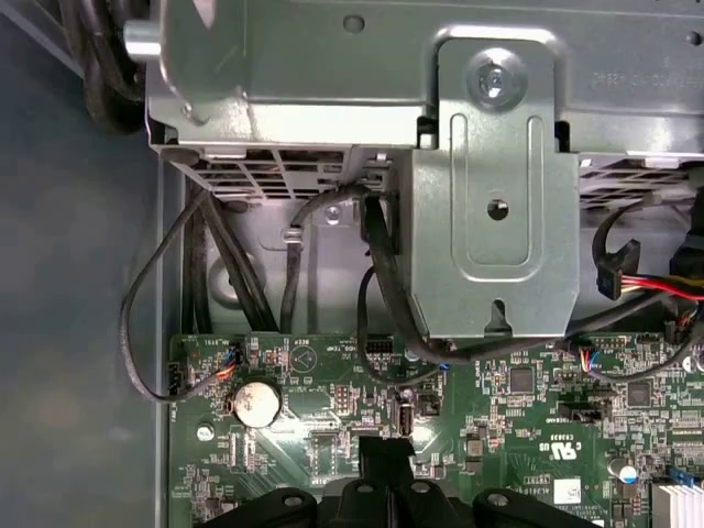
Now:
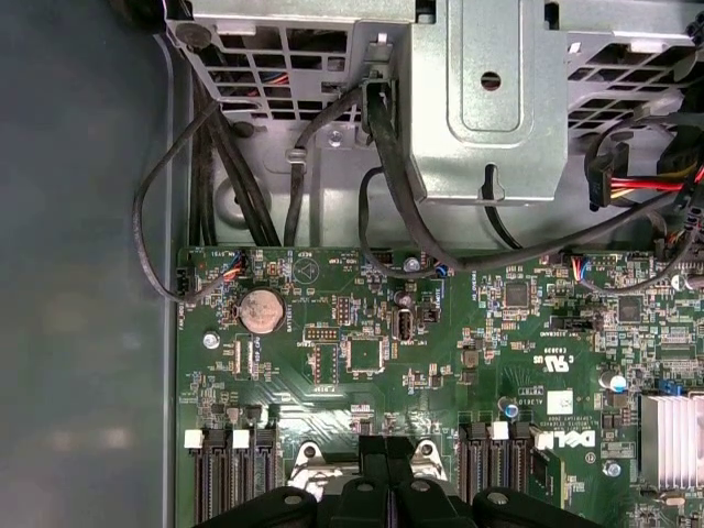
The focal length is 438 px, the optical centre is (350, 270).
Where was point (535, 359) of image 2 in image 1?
[541, 446]
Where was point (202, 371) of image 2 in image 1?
[196, 464]
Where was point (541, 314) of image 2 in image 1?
[547, 399]
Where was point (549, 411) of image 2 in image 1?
[556, 501]
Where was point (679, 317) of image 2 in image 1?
[691, 400]
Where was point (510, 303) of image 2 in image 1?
[515, 388]
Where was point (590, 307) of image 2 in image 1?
[598, 392]
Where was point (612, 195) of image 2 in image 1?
[622, 289]
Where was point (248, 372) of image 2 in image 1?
[243, 464]
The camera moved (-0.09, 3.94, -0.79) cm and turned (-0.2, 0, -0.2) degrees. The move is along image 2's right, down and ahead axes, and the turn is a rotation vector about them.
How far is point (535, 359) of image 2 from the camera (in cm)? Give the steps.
Match in image 1: (541, 446)
Lens distortion: small
With the camera's turn undone = (541, 446) rotated by (0.2, 0, 0.2) degrees = (540, 445)
Disparity in y = 445 - 359 = 86 px
Pixels from centre = 445 - 270 = 175 px
Depth = (focal length * move down - pixels from centre * move ahead) / disparity = (438 * 3.94 - 175 * (-0.79)) / 86 = (1725.72 - (-138.25)) / 86 = 1863.97 / 86 = 21.7 cm
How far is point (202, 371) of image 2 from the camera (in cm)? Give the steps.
Match in image 1: (196, 464)
Lens distortion: small
With the camera's turn undone = (196, 464) rotated by (0.2, 0, 0.2) degrees = (196, 462)
Disparity in y = 462 - 371 = 91 px
Pixels from centre = 462 - 270 = 192 px
Depth = (focal length * move down - pixels from centre * move ahead) / disparity = (438 * 3.94 - 192 * (-0.79)) / 91 = (1725.72 - (-151.68)) / 91 = 1877.4 / 91 = 20.6 cm
